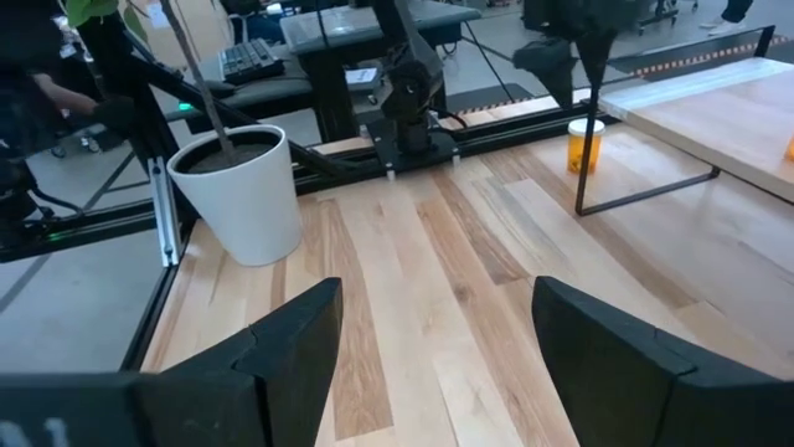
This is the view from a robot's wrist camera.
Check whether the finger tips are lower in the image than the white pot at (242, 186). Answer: yes
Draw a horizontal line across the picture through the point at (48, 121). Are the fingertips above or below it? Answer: below
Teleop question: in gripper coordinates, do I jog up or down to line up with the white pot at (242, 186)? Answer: down
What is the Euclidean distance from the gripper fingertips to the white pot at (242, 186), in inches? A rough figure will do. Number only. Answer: 15
